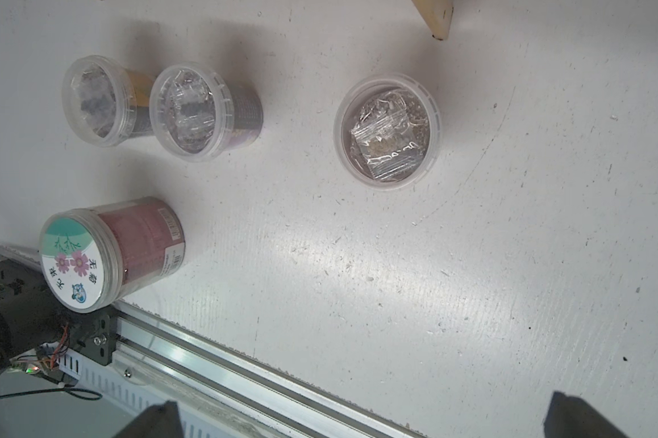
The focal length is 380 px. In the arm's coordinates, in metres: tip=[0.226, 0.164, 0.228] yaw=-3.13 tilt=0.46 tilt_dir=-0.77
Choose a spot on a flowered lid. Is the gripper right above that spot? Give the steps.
Flowered lid: at (73, 264)
Going straight down, the gripper lands at: (436, 230)
Gap right in the image ≈ -0.284 m
Gap up in the image ≈ -0.032 m
Image right, in the arm's axes = (cos(yaw), sin(yaw)) = (cos(-3.13), sin(-3.13)) = (-1.000, -0.012)
Image up, in the arm's axes = (-sin(yaw), cos(yaw)) = (0.012, -1.000)
Move = gap right * image right + gap up * image up = -0.284 * (-1.000, -0.012) + (-0.032) * (0.012, -1.000) = (0.284, 0.035) m
New position = tip + move = (0.226, 0.164) + (0.284, 0.035) = (0.510, 0.199) m
Length of the move = sqrt(0.284^2 + 0.035^2) = 0.286 m
Lined up (within 0.02 m)? 0.286 >= 0.02, so no
